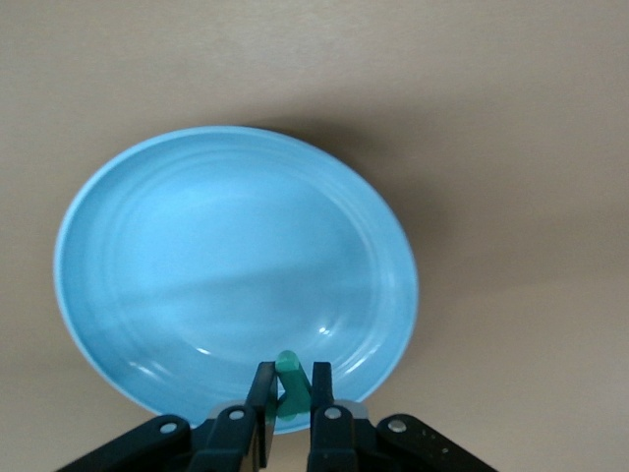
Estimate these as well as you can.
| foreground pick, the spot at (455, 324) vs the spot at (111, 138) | The spot at (111, 138) |
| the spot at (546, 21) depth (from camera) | 180 millimeters |
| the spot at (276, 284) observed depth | 226 millimeters |
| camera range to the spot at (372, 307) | 227 millimeters |
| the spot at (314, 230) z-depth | 213 millimeters |
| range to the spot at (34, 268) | 225 millimeters |
